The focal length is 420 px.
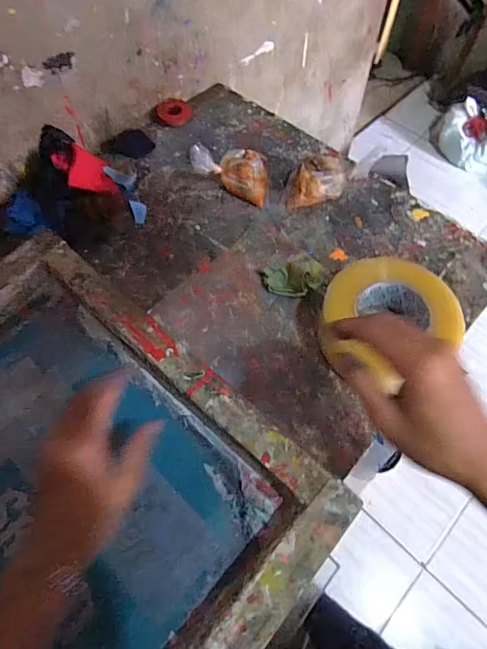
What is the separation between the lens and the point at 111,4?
50.9 centimetres

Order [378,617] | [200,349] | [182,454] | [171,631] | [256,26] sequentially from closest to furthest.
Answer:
[171,631] < [182,454] < [200,349] < [256,26] < [378,617]

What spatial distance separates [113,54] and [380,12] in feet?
2.094

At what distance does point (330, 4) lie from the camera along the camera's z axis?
2.497ft

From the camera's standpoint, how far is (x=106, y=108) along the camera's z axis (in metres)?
0.601

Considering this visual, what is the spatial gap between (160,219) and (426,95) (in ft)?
4.784

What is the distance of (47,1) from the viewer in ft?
1.511

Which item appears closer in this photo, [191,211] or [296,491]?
[296,491]

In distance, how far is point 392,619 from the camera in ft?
3.066

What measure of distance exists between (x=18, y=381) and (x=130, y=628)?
27.1 cm

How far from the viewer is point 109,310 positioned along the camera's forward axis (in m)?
0.465

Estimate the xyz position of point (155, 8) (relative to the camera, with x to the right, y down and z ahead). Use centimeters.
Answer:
(-11.6, -42.1, 55.2)

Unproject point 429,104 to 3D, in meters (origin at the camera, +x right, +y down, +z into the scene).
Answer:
(0.700, -0.828, 1.554)

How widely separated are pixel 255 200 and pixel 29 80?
31.0cm

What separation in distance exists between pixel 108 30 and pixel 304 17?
399 mm

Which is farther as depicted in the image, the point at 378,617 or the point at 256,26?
the point at 378,617

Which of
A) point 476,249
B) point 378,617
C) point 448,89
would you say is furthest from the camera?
point 448,89

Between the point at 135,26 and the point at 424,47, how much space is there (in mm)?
1371

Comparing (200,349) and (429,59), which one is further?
(429,59)

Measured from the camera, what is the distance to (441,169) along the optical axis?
4.572 ft

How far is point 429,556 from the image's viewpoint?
95.0cm

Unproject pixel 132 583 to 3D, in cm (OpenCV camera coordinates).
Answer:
(-9.7, 22.6, 37.4)

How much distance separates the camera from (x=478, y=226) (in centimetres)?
135.0
